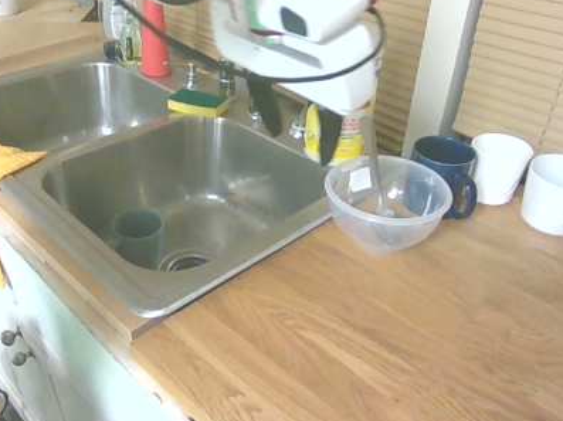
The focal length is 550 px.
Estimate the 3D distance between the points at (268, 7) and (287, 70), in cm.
8.2
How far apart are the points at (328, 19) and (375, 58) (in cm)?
6.5
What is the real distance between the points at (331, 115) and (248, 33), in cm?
11.9
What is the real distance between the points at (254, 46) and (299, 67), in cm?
6.6
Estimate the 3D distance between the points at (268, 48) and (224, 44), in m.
0.080
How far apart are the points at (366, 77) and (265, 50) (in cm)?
11.4
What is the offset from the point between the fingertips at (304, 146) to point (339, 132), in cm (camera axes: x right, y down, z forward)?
2.8, -0.6, -6.3
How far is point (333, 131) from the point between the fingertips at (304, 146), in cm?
7.6
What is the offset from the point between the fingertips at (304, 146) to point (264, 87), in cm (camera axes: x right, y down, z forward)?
-4.8, -6.2, -2.9
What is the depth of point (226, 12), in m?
0.566
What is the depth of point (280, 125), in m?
0.658
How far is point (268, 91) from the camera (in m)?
0.619
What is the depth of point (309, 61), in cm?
50.8
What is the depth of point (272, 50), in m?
0.541
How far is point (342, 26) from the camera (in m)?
0.455
